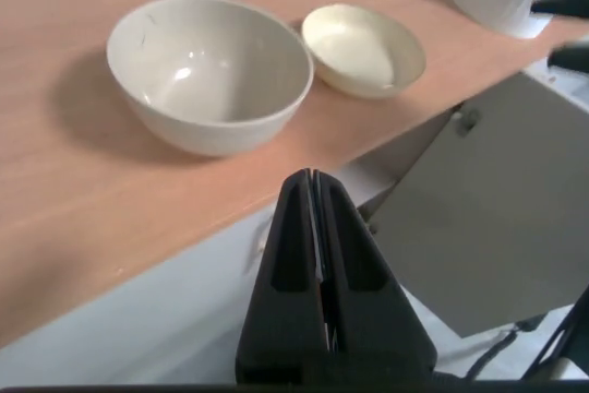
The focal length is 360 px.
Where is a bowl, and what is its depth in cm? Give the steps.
Position in the image: (368, 52)
Opposite edges: (302, 29), (420, 76)
Span in the image = sqrt((420 - 302)^2 + (76 - 29)^2) = 127 px
Physical span ≈ 13.9 cm
Depth = focal length * physical span / span in the image = 360 * 13.9 / 127 = 39.4 cm
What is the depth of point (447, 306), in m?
0.931
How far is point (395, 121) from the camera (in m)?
0.381
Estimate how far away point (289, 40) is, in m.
0.307
